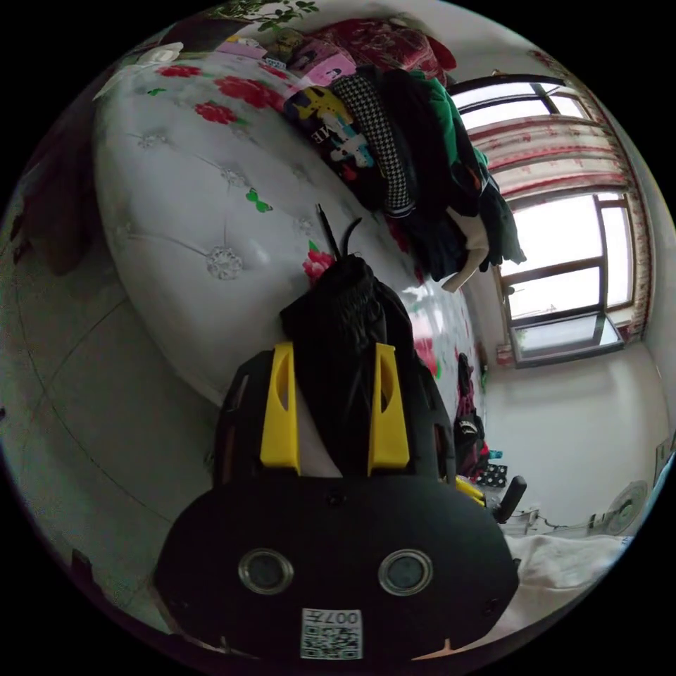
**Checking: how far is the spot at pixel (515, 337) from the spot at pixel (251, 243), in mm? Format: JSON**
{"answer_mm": 2820}

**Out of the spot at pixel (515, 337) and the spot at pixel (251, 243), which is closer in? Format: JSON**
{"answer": "spot at pixel (251, 243)"}

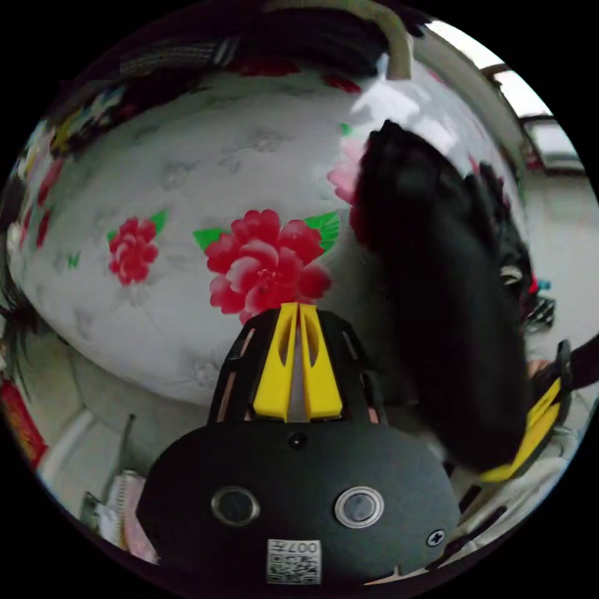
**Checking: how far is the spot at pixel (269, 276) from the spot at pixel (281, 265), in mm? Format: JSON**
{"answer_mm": 19}

